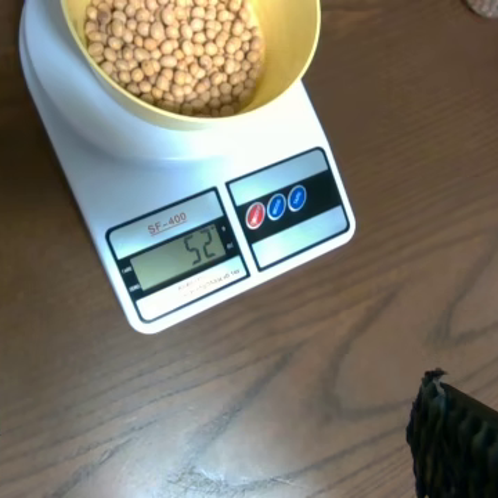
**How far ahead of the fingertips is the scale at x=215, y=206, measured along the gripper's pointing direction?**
16.8 centimetres

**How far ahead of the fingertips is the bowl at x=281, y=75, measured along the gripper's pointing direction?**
17.0 centimetres

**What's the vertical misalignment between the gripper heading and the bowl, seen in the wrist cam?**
Up 5.2 centimetres

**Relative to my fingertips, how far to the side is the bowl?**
Right 3.9 centimetres

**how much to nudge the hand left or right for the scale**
Right 0.6 centimetres

